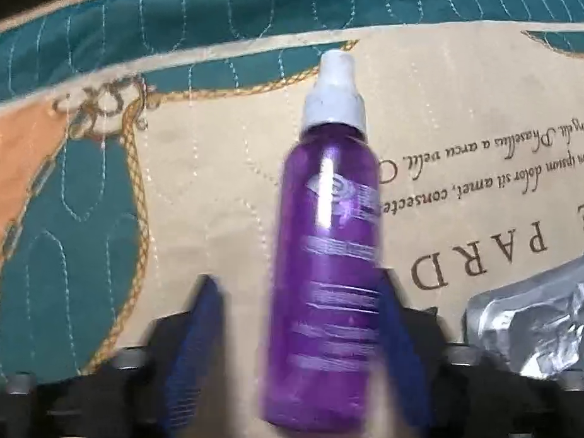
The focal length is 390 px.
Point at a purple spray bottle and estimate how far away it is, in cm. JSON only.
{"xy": [321, 344], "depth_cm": 10.2}
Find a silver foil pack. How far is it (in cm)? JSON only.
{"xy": [573, 315], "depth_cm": 11.7}
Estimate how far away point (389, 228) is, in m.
0.135
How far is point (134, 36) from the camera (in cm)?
15.1
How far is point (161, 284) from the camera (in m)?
0.123
